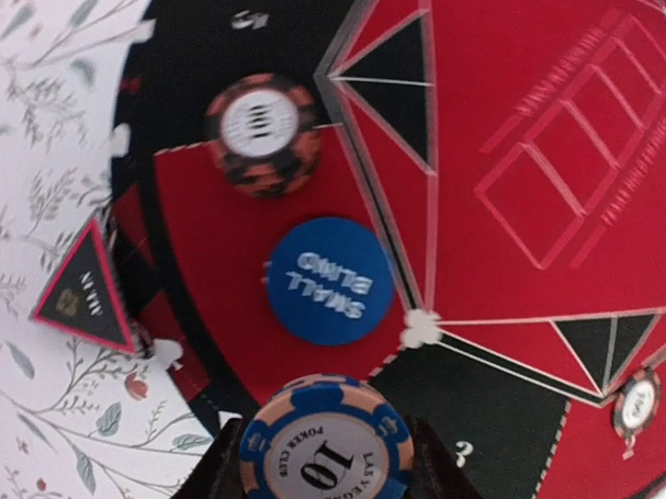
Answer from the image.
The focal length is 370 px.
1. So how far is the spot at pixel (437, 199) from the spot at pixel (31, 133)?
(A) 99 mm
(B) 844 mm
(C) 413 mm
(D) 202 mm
(D) 202 mm
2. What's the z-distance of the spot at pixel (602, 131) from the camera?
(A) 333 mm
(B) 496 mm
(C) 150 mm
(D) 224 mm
(C) 150 mm
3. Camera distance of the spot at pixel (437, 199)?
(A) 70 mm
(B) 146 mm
(B) 146 mm
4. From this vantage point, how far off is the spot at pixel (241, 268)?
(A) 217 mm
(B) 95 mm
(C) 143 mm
(C) 143 mm
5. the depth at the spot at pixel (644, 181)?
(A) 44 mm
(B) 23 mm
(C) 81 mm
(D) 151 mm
(D) 151 mm
